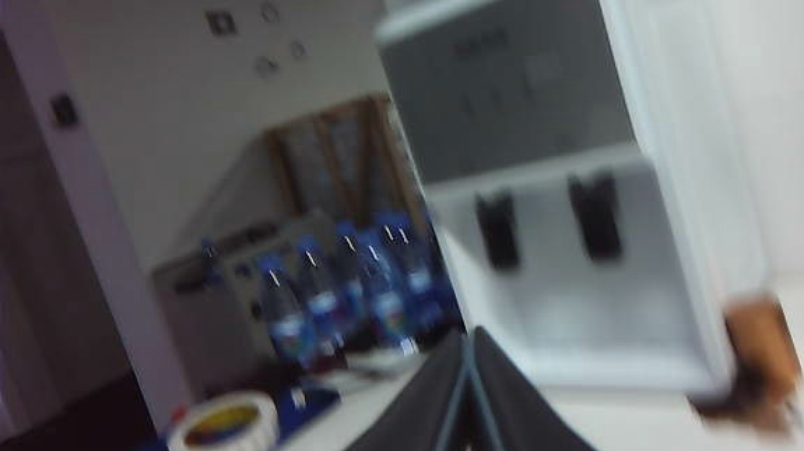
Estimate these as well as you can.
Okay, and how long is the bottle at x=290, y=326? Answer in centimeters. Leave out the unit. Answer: 17.1
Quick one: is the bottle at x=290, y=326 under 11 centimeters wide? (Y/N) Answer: Y
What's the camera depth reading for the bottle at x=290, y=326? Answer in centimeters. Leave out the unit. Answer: 92.3
